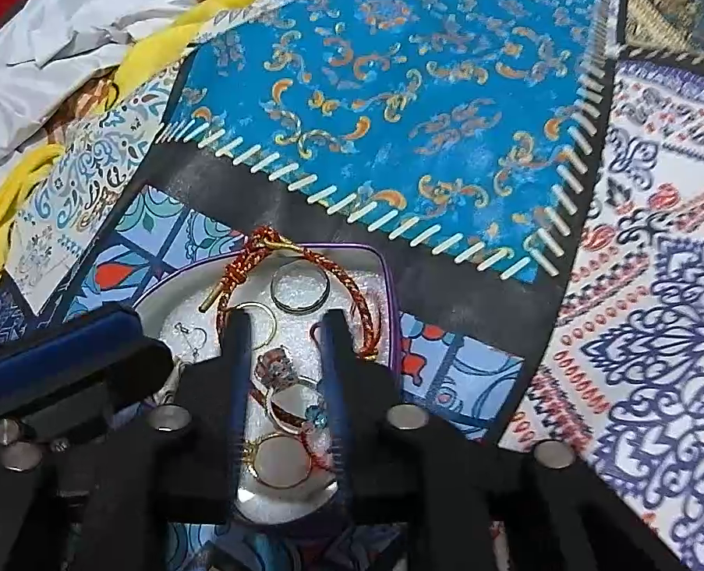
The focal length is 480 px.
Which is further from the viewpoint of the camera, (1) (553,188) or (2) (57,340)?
(1) (553,188)

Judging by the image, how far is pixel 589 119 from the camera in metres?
0.200

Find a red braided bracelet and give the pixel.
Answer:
(356, 297)

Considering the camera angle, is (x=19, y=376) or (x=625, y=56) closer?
(x=19, y=376)

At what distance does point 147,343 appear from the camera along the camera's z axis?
4.52 inches

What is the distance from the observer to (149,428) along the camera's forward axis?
0.075m

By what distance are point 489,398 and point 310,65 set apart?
18.1 centimetres

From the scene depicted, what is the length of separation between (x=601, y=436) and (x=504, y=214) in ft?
0.344

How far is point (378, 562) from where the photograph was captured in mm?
121

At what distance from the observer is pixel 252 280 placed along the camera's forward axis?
0.169m

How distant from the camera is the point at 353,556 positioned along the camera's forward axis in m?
0.130

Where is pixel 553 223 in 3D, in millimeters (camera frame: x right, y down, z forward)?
(86, -23, 191)

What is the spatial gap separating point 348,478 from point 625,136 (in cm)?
20.1

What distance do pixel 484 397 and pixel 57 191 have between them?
279mm

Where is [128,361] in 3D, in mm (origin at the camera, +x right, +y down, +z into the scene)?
(-55, 21, 111)

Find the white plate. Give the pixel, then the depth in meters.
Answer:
(169, 308), 0.169 meters

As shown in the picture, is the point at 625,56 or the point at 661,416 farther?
the point at 625,56

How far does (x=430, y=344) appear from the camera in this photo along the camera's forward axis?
0.180 metres

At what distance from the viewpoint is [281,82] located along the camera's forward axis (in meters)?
0.225
